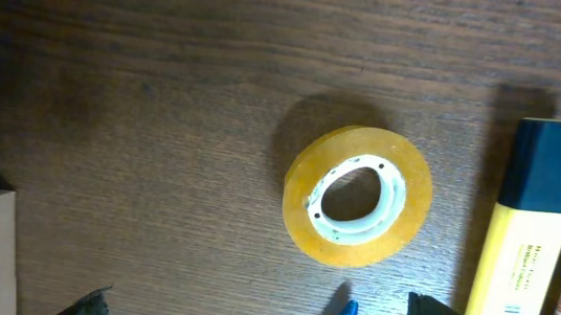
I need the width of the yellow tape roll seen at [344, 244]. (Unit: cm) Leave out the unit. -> 5.7
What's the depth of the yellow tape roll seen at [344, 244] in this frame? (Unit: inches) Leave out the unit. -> 5.3
